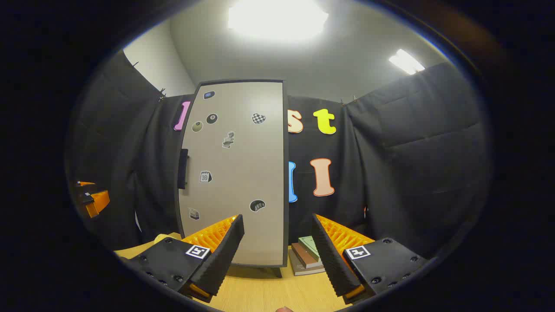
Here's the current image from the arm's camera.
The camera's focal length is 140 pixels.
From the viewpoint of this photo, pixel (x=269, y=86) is forty-eight centimetres away.
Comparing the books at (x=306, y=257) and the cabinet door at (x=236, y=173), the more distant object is the books.
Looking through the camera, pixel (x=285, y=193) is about forty centimetres away.
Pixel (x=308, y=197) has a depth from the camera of ninety-six centimetres.
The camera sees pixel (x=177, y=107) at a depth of ninety centimetres.
